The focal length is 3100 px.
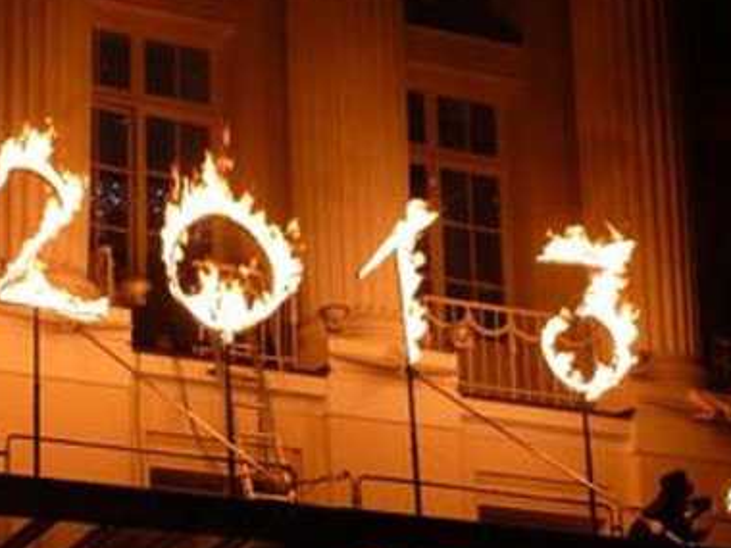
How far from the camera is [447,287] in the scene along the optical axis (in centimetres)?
3695

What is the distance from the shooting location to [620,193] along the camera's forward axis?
36.7 meters

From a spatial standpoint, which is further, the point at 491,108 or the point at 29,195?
the point at 491,108

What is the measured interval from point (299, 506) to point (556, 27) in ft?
48.2

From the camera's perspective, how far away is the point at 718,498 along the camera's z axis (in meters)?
35.7

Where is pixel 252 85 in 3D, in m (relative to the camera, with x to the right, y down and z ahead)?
(-1.31, -2.20, 36.04)

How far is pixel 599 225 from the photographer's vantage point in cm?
3664

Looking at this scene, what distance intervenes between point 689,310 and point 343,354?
496 centimetres

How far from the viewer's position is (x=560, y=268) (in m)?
37.1

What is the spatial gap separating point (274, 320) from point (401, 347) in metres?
1.45

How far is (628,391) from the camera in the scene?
35470mm

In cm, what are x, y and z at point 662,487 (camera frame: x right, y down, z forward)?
(285, 205, 2977)

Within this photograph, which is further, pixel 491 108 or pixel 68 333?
pixel 491 108

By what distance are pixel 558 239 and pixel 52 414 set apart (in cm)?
649

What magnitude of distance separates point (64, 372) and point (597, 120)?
8516 millimetres

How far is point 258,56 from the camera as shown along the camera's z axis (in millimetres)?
36128

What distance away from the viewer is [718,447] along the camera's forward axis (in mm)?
35858

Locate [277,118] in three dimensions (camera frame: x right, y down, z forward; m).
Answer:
(-1.02, -1.81, 35.98)

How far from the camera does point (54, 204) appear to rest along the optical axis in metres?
31.2

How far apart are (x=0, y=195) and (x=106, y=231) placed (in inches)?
103

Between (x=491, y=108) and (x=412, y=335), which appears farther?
(x=491, y=108)
